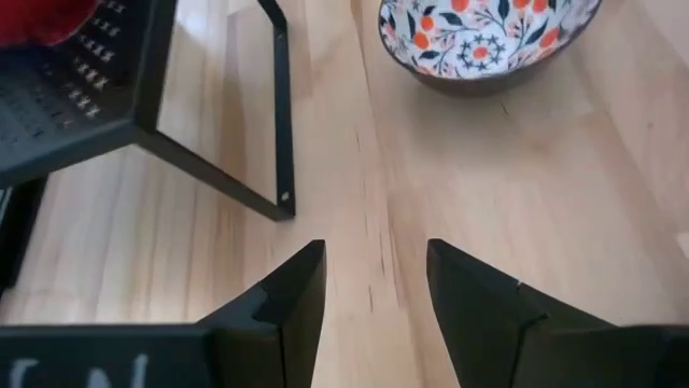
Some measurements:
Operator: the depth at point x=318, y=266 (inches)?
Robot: 3.4 in or so.
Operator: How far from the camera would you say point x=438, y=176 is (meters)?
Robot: 0.226 m from the camera.
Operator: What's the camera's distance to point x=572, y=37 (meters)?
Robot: Its depth is about 0.169 m.
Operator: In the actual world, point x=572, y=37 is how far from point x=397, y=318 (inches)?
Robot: Best guess: 6.8 in.
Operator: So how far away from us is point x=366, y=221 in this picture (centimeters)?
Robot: It's 23.2 cm away.
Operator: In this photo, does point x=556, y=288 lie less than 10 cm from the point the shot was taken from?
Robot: Nope.
